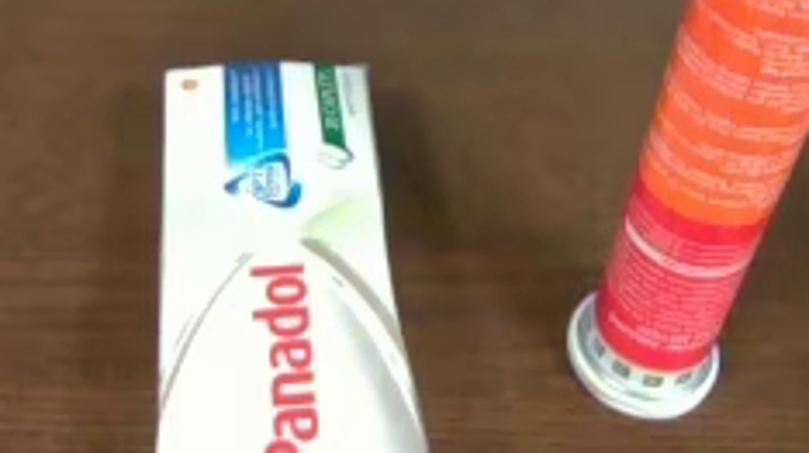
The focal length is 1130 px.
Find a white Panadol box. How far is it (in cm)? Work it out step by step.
Location: (288, 420)
Opposite edges: (160, 321), (395, 321)
Size in pixels = 395 - 160 = 235 px
True size: about 4.8 cm
Depth = focal length * true size / size in pixels = 1130 * 4.8 / 235 = 23.1 cm
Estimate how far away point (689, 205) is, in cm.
21.0
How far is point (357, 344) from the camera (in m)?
0.224
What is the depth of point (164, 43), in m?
0.332
